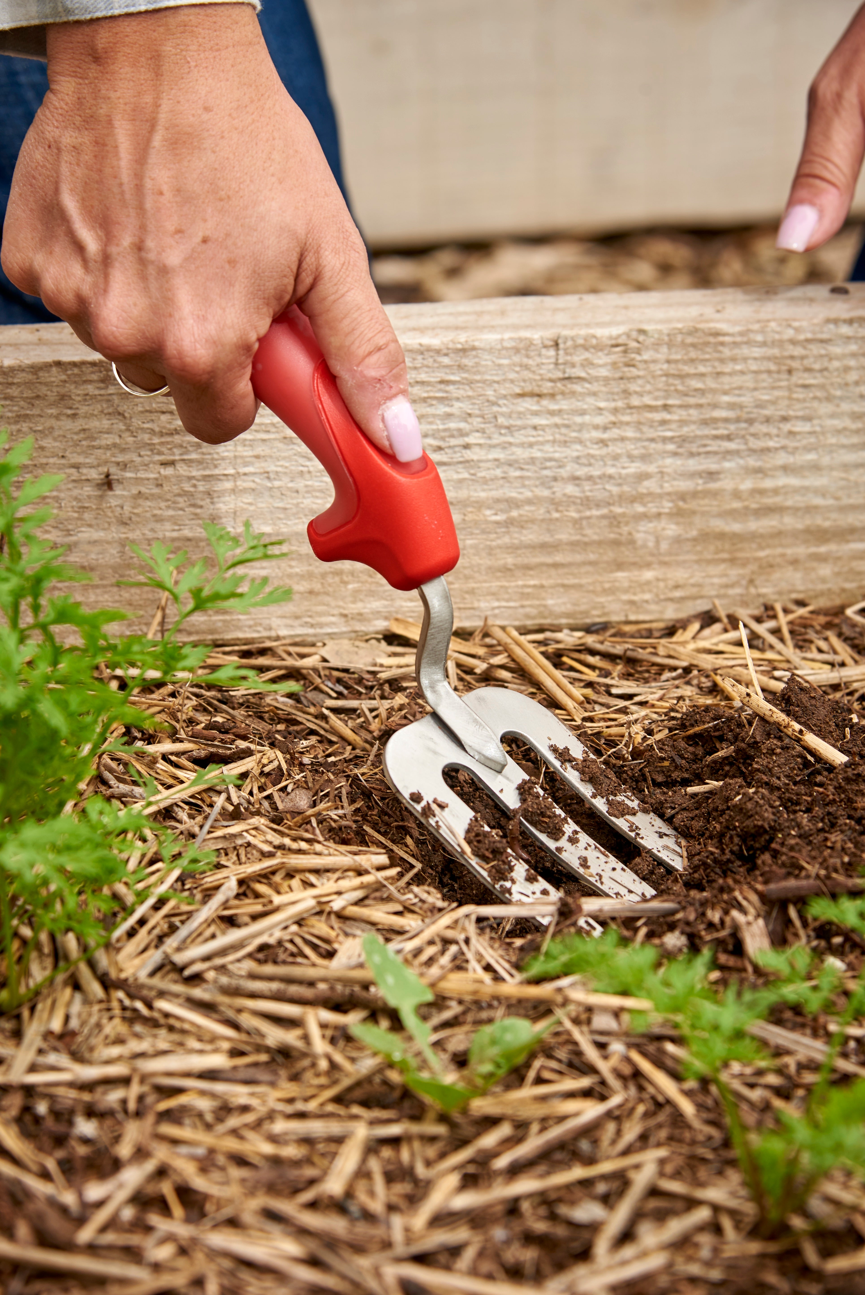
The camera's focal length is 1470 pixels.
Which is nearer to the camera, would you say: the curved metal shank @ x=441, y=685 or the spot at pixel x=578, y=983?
The spot at pixel x=578, y=983
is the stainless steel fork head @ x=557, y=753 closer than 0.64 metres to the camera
Yes
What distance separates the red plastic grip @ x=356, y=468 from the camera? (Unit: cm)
41.4 centimetres
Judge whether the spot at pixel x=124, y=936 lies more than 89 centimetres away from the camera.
No
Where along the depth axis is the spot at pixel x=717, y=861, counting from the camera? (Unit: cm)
42.6 centimetres
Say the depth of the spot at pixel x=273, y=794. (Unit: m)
0.450 metres
